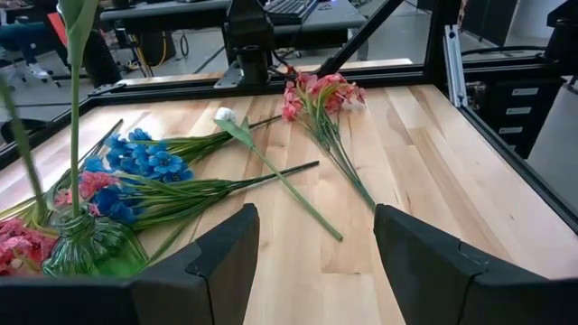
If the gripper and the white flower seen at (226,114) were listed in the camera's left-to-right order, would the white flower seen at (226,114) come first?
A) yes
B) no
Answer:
A)
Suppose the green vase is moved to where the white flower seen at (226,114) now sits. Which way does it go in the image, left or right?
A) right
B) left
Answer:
A)
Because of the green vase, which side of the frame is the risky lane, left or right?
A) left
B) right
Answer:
A)
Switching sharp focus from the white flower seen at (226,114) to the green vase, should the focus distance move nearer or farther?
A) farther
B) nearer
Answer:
B)
